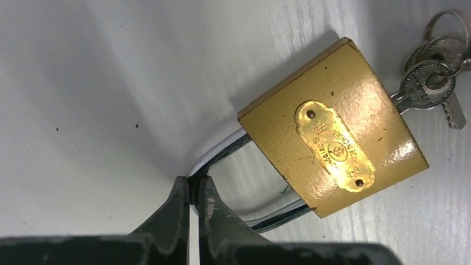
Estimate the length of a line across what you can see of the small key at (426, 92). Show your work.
True size ≈ 1.9 cm
Opposite edges: (412, 67), (434, 107)
Size in pixels = √((434 − 412)² + (107 − 67)²) = 46 px
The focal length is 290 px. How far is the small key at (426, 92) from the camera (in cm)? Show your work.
Distance = focal length × true size / size in pixels = 290 × 1.9 / 46 = 12.0 cm
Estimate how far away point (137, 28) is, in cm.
11.9
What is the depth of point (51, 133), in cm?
14.7
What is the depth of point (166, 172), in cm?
15.0
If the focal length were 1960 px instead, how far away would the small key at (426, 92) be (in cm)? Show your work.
Distance = focal length × true size / size in pixels = 1960 × 1.9 / 46 = 81.0 cm
